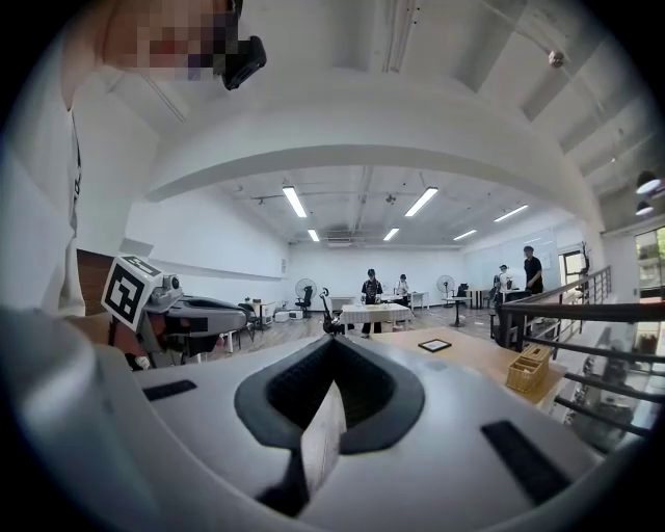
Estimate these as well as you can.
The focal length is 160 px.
Is the spot at [257, 205] less than 2m away from where the picture was taken?
Options: No | Yes
Answer: No
what is distance between the spot at [257, 205] and the spot at [302, 256]
Options: 3.23m | 0.72m | 1.53m
Answer: 3.23m
How far is the spot at [349, 312] from me, looking through this camera?
Options: 12.19m | 5.81m | 25.58m | 2.77m
Answer: 2.77m
How much distance lies between the spot at [349, 312] and the spot at [215, 249], point to point?
Options: 2.98m | 1.56m
Answer: 2.98m
Quick one: depth of the spot at [215, 249]?
Options: 2.82m | 4.85m
Answer: 2.82m
What's the range from the camera to the spot at [302, 256]?
Options: 4.65m | 6.81m | 9.97m
Answer: 6.81m
